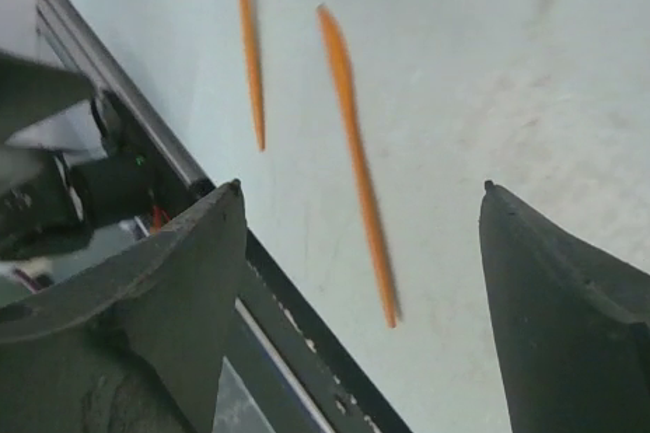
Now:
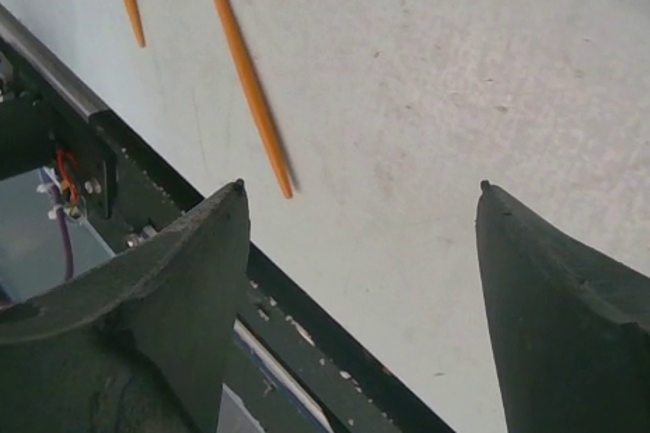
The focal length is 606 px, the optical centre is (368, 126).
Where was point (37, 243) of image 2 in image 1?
hidden
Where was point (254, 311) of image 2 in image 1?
[331, 400]
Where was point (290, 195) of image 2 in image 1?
[394, 324]
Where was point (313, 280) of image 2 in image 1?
[399, 397]
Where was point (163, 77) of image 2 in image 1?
[278, 182]
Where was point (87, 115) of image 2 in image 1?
[186, 179]
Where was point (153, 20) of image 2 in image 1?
[278, 133]
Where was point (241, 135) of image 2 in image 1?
[351, 257]
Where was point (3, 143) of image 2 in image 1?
[110, 200]
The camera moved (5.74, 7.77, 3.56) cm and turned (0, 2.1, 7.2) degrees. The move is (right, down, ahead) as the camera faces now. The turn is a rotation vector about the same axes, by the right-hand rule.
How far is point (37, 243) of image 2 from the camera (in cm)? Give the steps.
Match in image 1: hidden, so can't triangulate
Depth ≈ 66.7 cm
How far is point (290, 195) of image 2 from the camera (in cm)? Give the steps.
Match in image 1: (394, 324)
Lens distortion: small
Corrected for the turn = (394, 324) rotated by (0, -2.1, -7.2) degrees = (396, 320)
Shift in y = 320 - 195 = 125 px
Pixels from centre = 320 - 126 = 194 px
Depth = (focal length * move down - pixels from centre * move ahead) / shift = (606 * 7.77 - 194 * 3.56) / 125 = (4708.62 - 690.64) / 125 = 4017.98 / 125 = 32.1 cm
